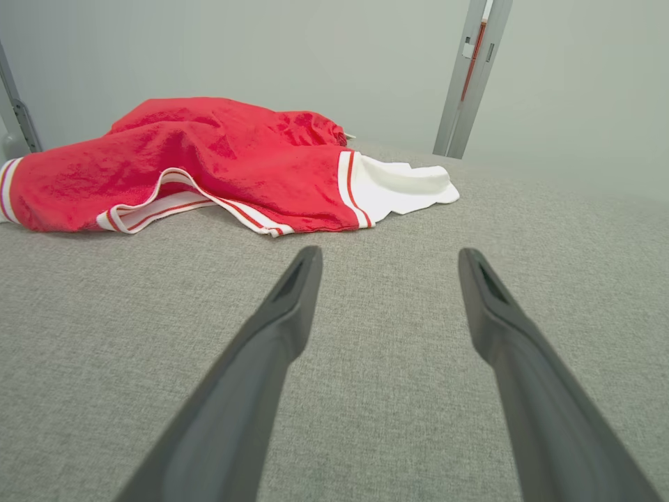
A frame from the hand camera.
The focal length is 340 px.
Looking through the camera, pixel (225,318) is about 0.221 m away.
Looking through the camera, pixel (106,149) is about 0.286 m away.
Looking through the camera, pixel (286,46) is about 0.711 m away.
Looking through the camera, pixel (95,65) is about 0.795 m away.
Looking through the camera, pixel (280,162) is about 0.310 m away.
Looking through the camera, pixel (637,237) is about 0.318 m away.
